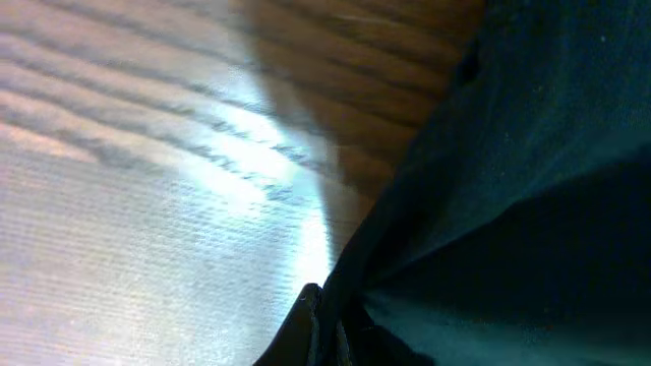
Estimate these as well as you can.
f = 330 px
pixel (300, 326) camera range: 6.6 centimeters
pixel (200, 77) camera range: 10.3 centimeters
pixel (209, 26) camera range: 9.5 centimeters
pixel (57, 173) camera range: 12.0 centimeters
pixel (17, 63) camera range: 10.0 centimeters
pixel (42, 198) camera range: 12.6 centimeters
